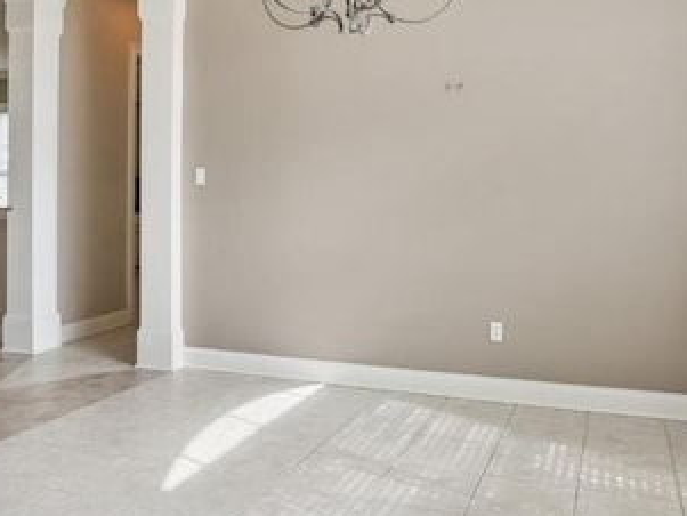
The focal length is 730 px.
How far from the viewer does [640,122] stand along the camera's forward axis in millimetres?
3659

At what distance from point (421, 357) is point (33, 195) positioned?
2.90 m

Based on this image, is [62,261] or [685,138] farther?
[62,261]

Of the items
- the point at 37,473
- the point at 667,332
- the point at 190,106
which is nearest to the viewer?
the point at 37,473

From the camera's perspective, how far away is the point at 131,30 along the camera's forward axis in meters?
5.91

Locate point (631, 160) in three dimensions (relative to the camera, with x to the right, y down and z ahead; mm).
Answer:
(1497, -509, 3689)

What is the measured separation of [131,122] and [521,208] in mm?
3527

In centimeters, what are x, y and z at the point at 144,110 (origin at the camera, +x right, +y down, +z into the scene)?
(-127, -95, 464)

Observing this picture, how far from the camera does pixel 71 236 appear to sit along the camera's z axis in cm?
550

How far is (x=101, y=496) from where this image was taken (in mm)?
2868

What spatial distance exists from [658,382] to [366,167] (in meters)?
1.95

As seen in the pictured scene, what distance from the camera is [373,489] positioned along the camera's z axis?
2.92 m

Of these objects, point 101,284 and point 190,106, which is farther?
point 101,284

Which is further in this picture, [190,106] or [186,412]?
[190,106]

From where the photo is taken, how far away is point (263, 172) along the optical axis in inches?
177

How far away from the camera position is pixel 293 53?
435 cm

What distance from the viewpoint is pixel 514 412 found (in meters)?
3.86

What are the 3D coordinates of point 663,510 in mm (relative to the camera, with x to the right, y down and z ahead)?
(1173, 914, 2710)

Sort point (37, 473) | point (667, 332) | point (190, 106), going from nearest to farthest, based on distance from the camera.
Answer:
point (37, 473) < point (667, 332) < point (190, 106)

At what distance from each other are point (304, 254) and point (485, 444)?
161 cm

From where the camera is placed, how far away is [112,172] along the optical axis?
5.85 m

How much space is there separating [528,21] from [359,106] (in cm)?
107

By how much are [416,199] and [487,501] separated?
182 centimetres
